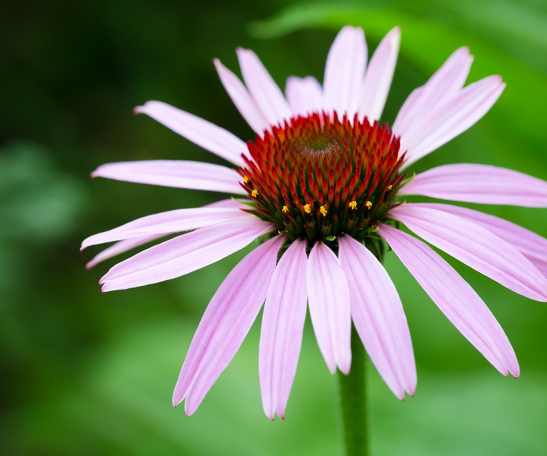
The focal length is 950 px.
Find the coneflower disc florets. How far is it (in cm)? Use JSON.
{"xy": [323, 175], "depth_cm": 18.4}
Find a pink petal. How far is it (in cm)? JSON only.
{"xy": [282, 328], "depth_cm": 15.9}
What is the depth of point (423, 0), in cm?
23.6
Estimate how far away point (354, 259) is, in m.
0.169
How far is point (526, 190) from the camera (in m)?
0.177
